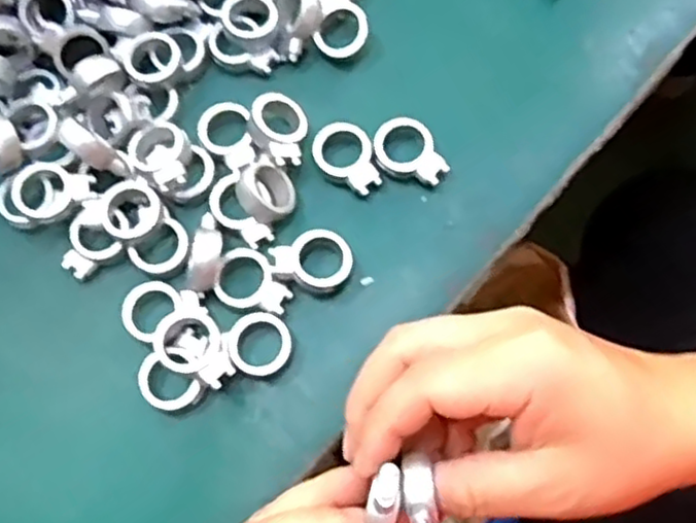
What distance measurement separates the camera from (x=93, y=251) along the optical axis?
1.047ft

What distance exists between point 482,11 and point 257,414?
8.64 inches

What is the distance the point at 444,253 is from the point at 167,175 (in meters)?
0.125

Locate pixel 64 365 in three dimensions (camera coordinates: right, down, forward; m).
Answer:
(-0.122, 0.045, 0.313)

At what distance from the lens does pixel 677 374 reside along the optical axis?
257 millimetres

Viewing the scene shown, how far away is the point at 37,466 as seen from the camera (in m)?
0.299

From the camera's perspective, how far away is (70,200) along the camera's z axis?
1.038ft

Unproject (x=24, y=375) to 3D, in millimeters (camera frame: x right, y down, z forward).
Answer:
(-139, 49, 314)

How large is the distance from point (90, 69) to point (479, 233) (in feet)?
0.630

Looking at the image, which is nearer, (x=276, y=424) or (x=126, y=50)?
(x=276, y=424)

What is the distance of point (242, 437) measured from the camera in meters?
0.301

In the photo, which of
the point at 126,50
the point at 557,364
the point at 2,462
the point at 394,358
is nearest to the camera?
the point at 557,364

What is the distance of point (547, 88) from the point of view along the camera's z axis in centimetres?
34.7

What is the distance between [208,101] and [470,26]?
0.132 metres

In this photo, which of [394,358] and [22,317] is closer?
[394,358]

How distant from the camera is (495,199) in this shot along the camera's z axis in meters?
0.326

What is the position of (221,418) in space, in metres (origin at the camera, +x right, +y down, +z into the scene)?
(-0.052, 0.065, 0.302)

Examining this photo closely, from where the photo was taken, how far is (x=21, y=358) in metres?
0.316

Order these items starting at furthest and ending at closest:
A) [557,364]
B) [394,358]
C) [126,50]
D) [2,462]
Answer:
[126,50], [2,462], [394,358], [557,364]

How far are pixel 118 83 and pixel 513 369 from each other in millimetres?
223

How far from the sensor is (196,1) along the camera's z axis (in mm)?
349

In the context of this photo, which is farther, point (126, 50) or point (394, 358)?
point (126, 50)

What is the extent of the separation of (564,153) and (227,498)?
0.691 ft
